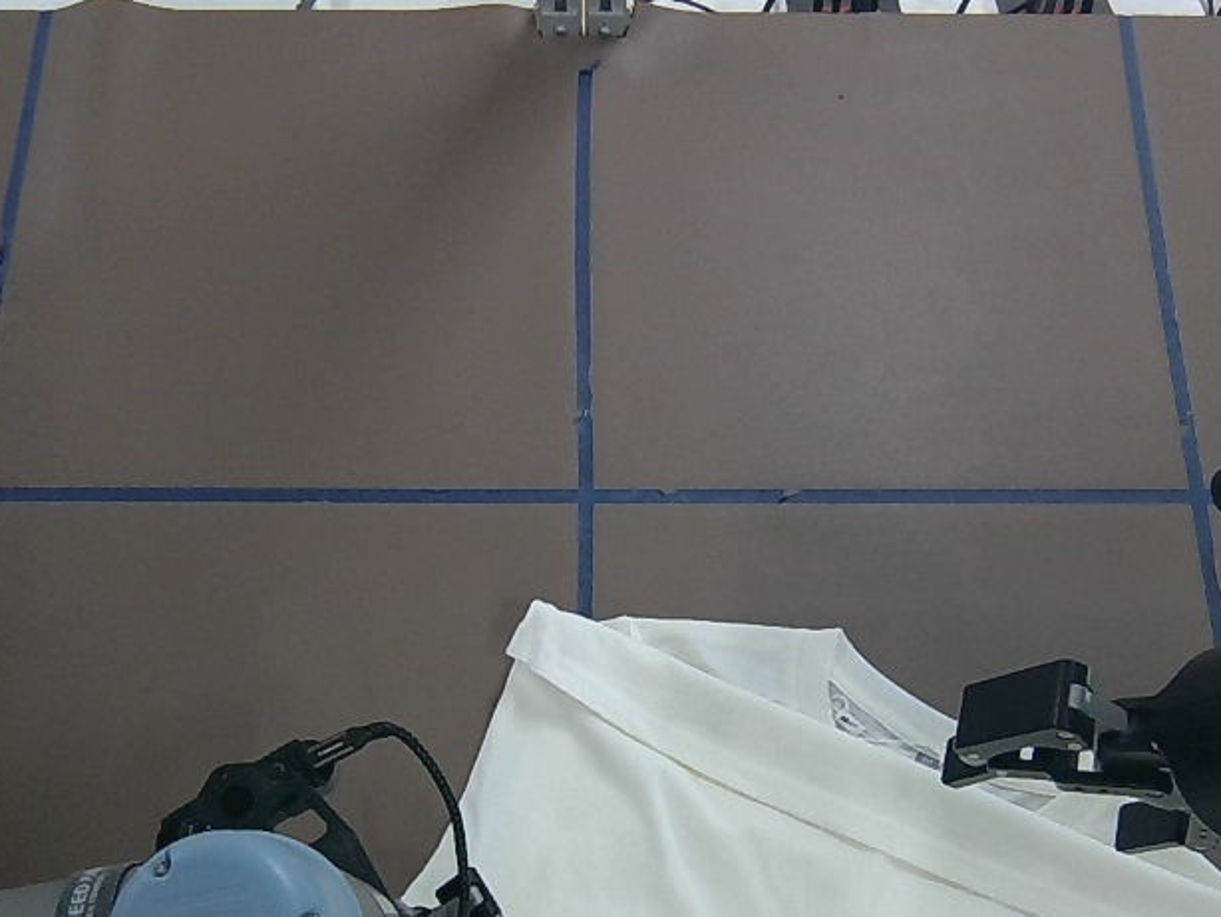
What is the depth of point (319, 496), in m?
0.899
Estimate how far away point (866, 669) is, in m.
0.857
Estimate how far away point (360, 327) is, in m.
0.941
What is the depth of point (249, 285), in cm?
95.5
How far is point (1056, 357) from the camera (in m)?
0.940
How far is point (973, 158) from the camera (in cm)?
99.9
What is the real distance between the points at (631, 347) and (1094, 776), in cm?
51.4
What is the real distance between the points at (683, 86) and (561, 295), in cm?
20.5
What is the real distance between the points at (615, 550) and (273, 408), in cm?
25.0
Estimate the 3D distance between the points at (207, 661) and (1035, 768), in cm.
52.3
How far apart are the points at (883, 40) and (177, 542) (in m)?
0.632
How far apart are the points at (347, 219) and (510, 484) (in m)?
0.242
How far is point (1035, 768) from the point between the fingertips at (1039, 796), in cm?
6.9
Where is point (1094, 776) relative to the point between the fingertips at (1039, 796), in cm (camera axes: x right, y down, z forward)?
-0.4, -1.5, -8.2
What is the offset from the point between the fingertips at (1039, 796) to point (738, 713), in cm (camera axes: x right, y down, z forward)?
-11.2, -2.9, 22.2
